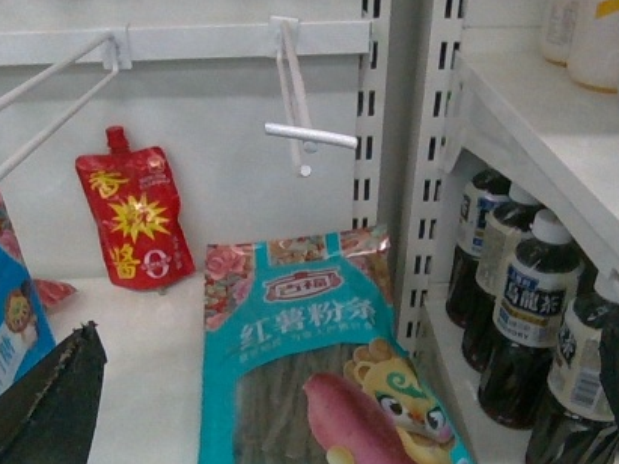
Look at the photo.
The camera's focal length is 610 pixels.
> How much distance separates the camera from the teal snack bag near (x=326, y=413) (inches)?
Looks like 17.5 in.
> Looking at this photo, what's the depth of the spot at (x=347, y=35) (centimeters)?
I'd estimate 53.6 cm.
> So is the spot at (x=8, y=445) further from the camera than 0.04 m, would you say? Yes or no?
Yes.
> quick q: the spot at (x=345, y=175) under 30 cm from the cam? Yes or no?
No.
